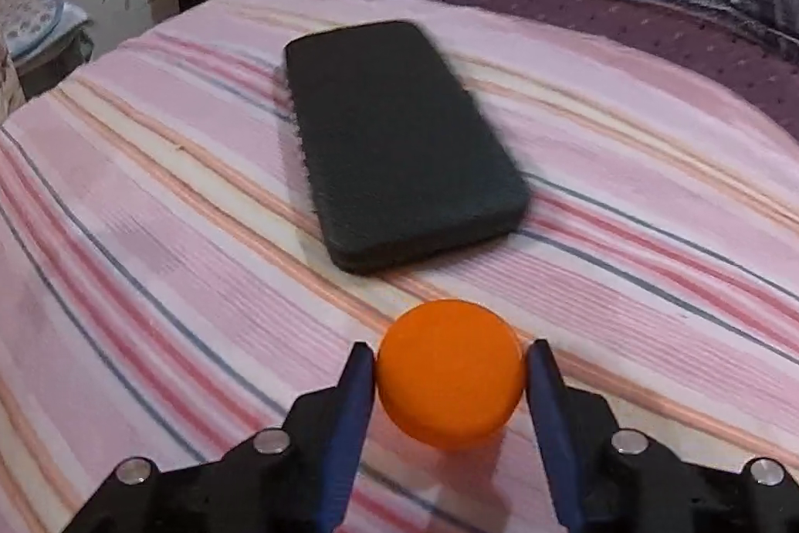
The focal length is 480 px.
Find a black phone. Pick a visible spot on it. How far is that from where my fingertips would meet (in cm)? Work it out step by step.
Where the fingertips would meet: at (451, 359), depth ~ 12.9 cm
Black phone: at (409, 172), depth ~ 17.9 cm
Ahead = object depth - fingertip depth = 17.9 - 12.9 = 5.0 cm
Right of the fingertips ~ -1.6 cm
Down from the fingertips ~ -5.8 cm
Total distance = sqrt(ahead**2 + right**2 + down**2) = sqrt(5.0**2 + (-1.6)**2 + (-5.8)**2) = 7.8 cm
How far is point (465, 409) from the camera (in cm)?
10.1
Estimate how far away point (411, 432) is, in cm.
10.2
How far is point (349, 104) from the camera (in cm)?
20.4
